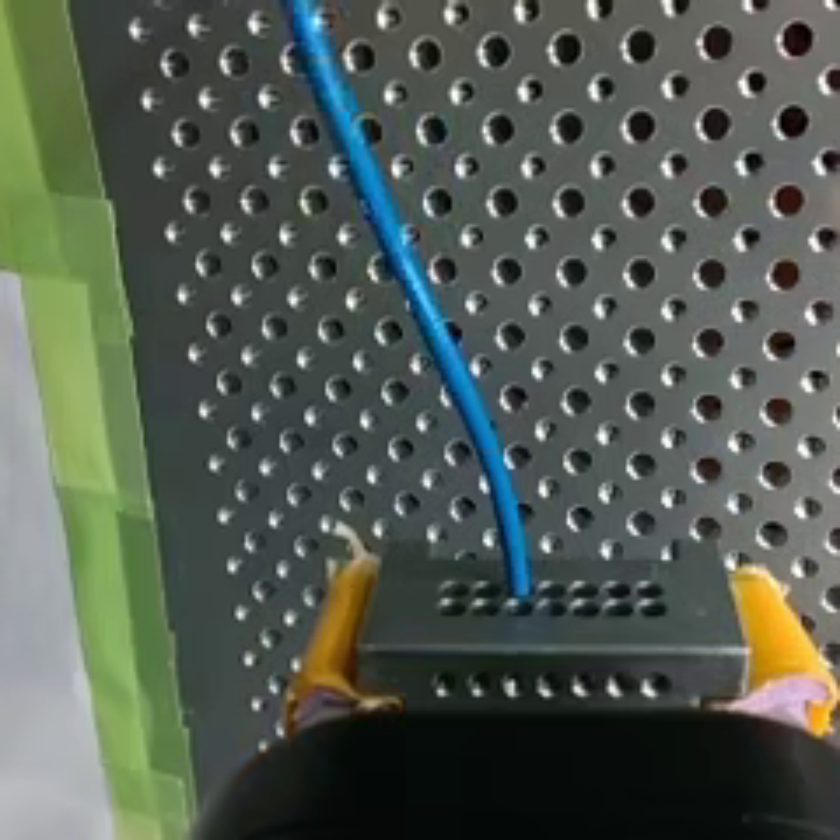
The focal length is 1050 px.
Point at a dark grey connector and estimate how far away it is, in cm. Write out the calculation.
Position in the image: (551, 617)
Opposite edges: (365, 626), (740, 626)
Apparent span = 740 - 365 = 375 px
Real span ≈ 4.3 cm
Distance = focal length × real span / apparent span = 1050 × 4.3 / 375 = 12.0 cm
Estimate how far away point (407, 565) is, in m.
0.133
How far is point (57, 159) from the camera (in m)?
0.341
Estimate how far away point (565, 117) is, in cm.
29.3
